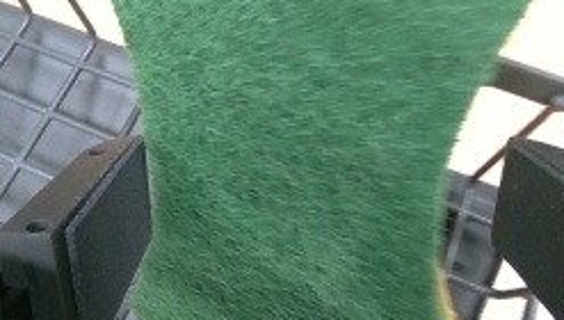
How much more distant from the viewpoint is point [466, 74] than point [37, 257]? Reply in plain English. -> Roughly 2.1 centimetres farther from the camera.
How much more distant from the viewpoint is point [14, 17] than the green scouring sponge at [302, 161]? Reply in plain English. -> Roughly 9.2 centimetres farther from the camera.
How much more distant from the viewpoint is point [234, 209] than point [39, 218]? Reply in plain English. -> Roughly 3.6 centimetres farther from the camera.
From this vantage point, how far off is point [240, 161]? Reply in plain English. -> About 9.7 centimetres from the camera.
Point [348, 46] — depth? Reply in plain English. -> I'd estimate 8.6 centimetres.
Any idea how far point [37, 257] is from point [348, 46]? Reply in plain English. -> approx 5.8 centimetres
